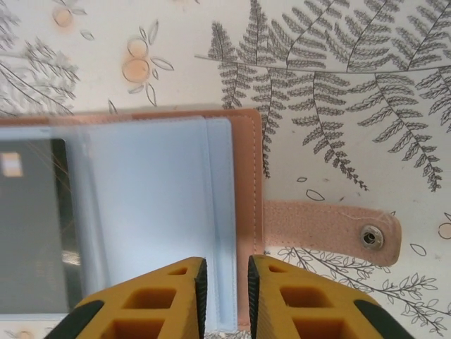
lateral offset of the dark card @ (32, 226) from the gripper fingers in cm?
Probably 9.6 cm to the left.
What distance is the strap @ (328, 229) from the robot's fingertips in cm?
The strap @ (328, 229) is 5.3 cm away.
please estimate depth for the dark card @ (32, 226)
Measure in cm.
It's about 13.5 cm away.
